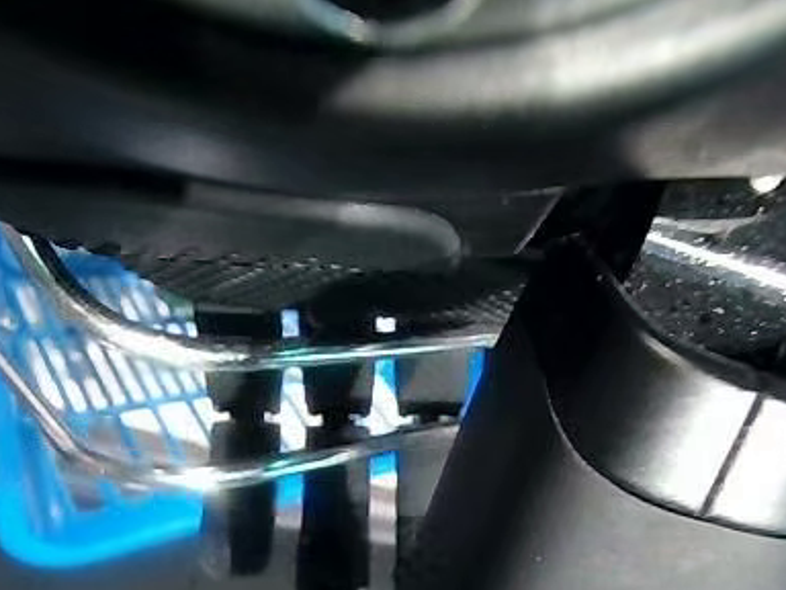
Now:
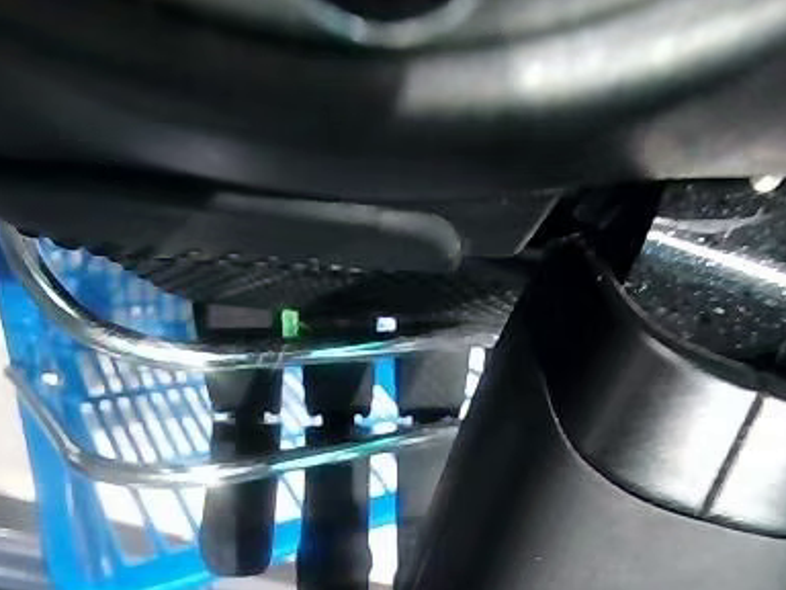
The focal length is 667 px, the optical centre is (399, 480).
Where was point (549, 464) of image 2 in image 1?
on the gripper
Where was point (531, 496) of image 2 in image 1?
on the gripper
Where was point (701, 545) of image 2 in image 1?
on the gripper
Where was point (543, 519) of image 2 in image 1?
on the gripper
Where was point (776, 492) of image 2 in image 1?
on the gripper
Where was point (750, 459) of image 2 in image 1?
on the gripper
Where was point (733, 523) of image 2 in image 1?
on the gripper
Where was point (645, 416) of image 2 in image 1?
on the gripper
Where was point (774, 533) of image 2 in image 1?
on the gripper
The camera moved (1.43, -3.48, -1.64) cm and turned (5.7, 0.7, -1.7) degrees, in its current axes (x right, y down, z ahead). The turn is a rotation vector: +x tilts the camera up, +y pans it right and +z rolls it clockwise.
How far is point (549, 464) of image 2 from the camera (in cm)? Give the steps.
Same point in image 1: it moves with the camera, so can't triangulate
Depth by eye ≈ 5.9 cm
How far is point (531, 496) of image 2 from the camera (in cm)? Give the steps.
Same point in image 1: it moves with the camera, so can't triangulate
Depth by eye ≈ 6.0 cm
